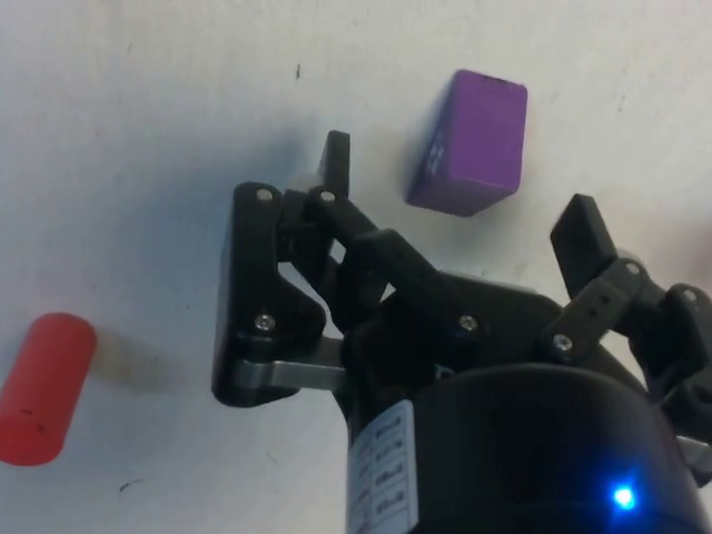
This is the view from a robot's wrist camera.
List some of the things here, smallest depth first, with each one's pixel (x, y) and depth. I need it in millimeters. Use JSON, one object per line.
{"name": "purple block", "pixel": [472, 162], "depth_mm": 242}
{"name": "red cylinder", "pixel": [39, 397], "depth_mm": 255}

